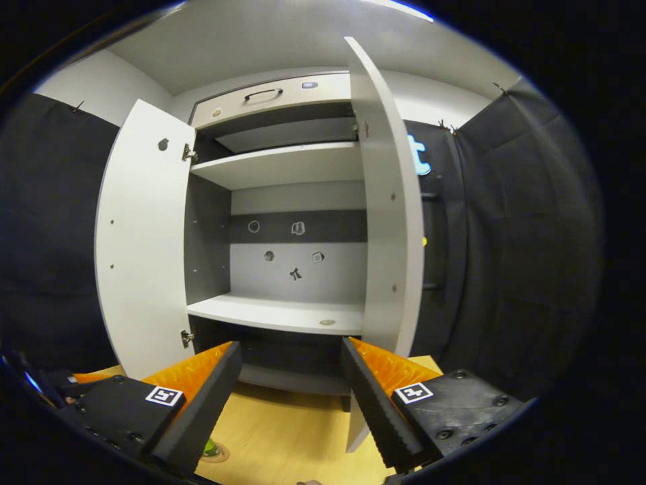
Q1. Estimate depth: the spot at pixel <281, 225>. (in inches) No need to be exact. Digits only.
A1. 27

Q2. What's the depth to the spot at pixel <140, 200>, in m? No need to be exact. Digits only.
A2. 0.33

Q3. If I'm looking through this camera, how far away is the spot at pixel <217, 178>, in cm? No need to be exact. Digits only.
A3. 59

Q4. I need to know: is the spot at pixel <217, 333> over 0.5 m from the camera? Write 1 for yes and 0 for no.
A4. 1

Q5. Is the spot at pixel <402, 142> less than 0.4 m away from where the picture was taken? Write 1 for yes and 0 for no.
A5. 1

